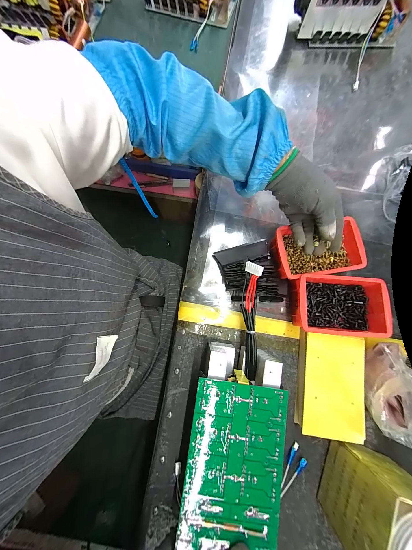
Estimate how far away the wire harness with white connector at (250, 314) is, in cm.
29.7
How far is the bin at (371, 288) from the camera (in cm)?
33.4
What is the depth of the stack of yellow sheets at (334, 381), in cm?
32.3
